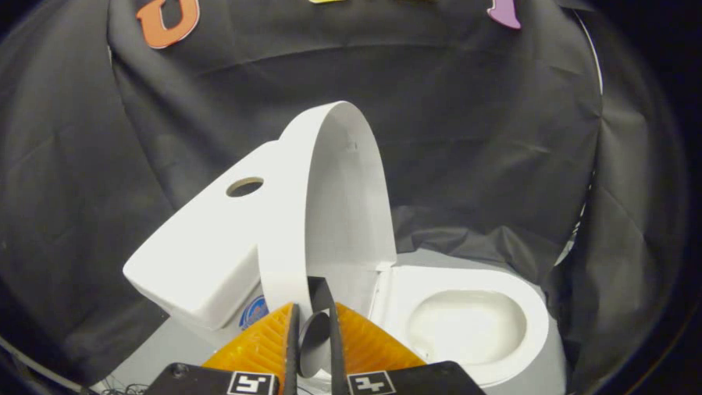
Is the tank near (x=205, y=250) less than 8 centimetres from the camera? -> No.
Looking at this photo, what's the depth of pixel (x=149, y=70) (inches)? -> 23.5 inches.
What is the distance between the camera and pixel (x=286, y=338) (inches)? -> 3.7 inches.
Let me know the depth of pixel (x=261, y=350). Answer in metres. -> 0.081 metres.
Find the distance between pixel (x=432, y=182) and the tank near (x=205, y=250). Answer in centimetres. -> 91.9 centimetres.
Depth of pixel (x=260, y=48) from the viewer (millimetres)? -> 626 millimetres.
